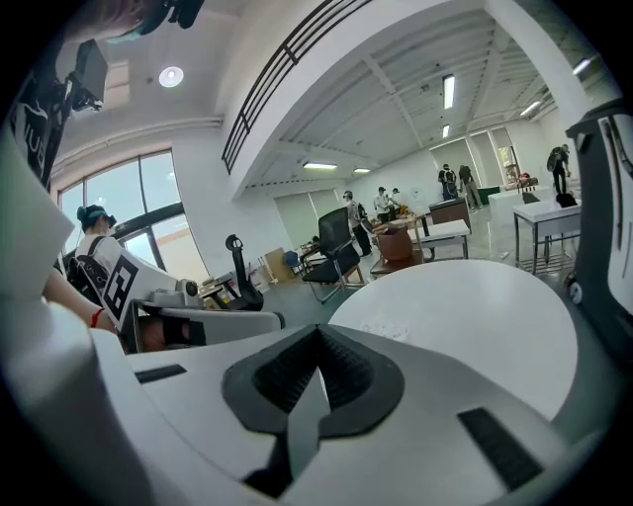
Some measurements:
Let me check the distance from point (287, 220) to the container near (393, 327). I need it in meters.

I'd say 4.68 m.

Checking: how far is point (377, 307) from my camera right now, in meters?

The camera is 0.35 m from point (377, 307).

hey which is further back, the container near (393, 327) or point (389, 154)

Point (389, 154) is the farther one.

